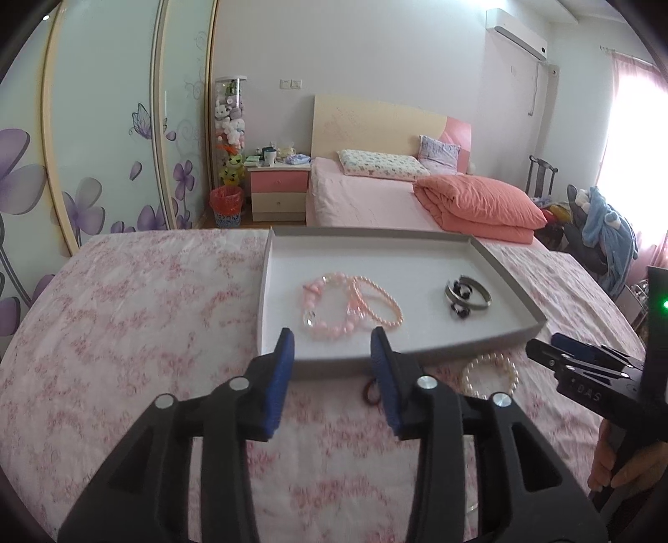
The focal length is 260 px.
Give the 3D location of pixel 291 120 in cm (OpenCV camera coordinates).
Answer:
(-33.7, -123.3, 181.0)

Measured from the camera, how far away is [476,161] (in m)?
2.161

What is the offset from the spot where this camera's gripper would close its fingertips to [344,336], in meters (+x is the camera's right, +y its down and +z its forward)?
(0.011, 0.026, 0.107)

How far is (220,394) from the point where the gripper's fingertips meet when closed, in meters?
0.072

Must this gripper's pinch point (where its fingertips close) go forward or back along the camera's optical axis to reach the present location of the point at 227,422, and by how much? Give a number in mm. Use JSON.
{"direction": "back", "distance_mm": 73}

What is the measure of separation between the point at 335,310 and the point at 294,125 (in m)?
2.030

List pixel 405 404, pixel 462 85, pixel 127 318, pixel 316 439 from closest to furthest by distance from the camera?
pixel 405 404 < pixel 316 439 < pixel 127 318 < pixel 462 85

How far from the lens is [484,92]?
1707mm

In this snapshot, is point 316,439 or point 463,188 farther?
point 463,188

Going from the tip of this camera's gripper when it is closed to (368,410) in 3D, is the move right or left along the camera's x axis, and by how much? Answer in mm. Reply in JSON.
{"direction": "right", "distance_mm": 28}

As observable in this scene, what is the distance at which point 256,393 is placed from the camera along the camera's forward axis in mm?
73

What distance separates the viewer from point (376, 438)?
16.2 cm

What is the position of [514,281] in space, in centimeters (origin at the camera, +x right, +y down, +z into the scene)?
(25.1, 1.2, 29.0)

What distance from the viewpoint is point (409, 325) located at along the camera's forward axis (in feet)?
0.844

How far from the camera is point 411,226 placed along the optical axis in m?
1.158

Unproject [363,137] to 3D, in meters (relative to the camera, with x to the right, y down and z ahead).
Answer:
(0.245, -1.106, 1.892)

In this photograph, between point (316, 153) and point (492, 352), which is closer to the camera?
point (492, 352)

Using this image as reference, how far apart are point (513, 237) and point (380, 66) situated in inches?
65.99

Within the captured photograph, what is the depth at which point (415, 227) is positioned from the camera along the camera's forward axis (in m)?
1.156

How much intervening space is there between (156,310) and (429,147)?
2218mm

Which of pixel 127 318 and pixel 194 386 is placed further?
pixel 127 318

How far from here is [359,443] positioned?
15.8cm

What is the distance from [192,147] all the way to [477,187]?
1847 mm

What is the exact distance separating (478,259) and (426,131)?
6.673ft

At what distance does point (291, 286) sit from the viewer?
0.289 m

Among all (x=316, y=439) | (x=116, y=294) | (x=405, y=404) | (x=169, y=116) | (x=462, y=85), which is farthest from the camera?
(x=462, y=85)

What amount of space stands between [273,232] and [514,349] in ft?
1.112
